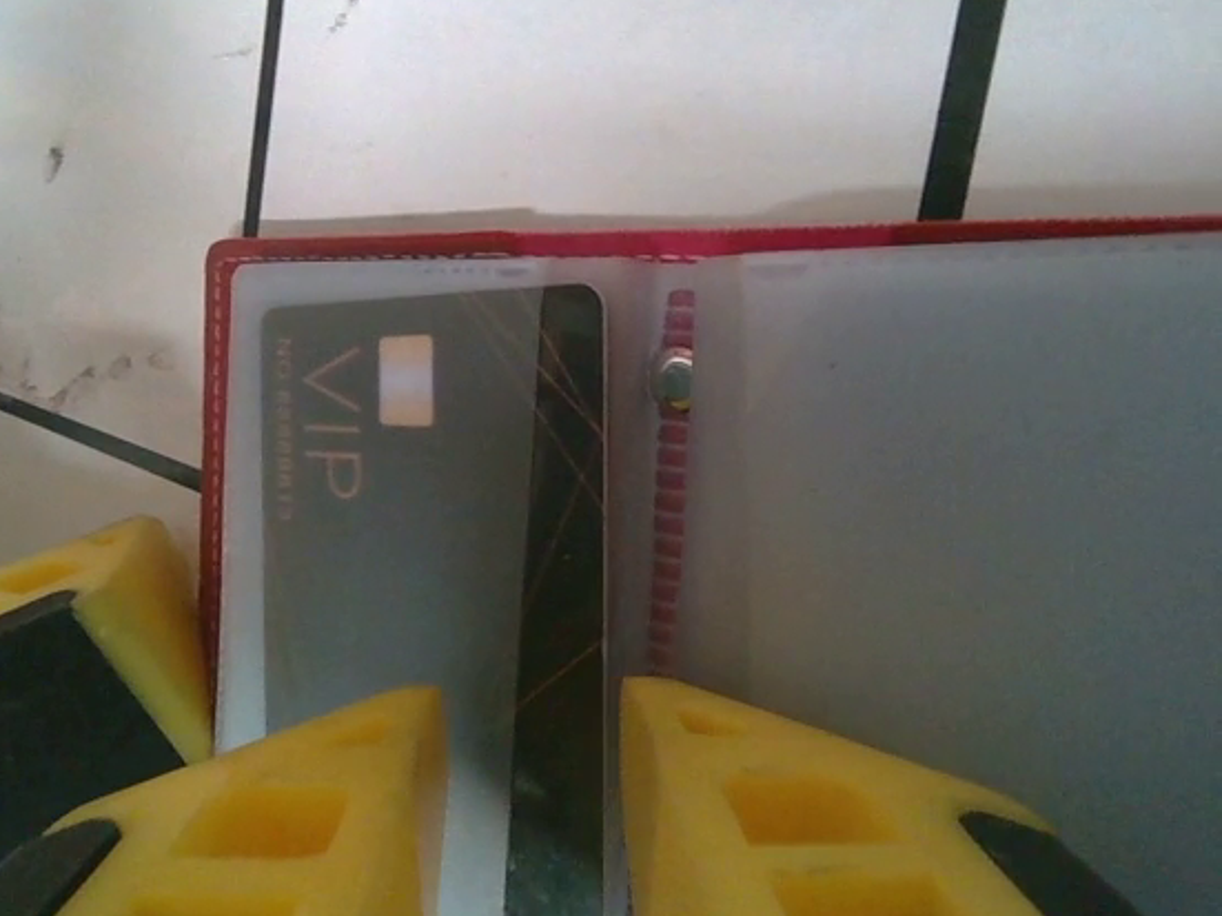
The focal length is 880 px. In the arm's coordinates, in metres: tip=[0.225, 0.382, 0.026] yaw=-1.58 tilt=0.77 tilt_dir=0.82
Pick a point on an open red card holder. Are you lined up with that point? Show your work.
Open red card holder: at (956, 509)
Where the gripper would land if lowered straight down: (562, 714)
Offset right in the image ≈ 0.040 m
Offset up in the image ≈ 0.023 m
Image right, in the arm's axes = (cos(yaw), sin(yaw)) = (cos(-1.58), sin(-1.58)) = (-0.009, -1.000)
Image up, in the arm's axes = (-sin(yaw), cos(yaw)) = (1.000, -0.009)
Move = offset right × image right + offset up × image up = 0.040 × (-0.009, -1.000) + 0.023 × (1.000, -0.009) = (0.023, -0.040) m
New position = tip + move = (0.225, 0.382) + (0.023, -0.040) = (0.248, 0.342) m
Distance to move = √(0.023² + (-0.040)²) = 0.046 m
Lined up (within 0.02 m)? 0.046 ≥ 0.02, so no
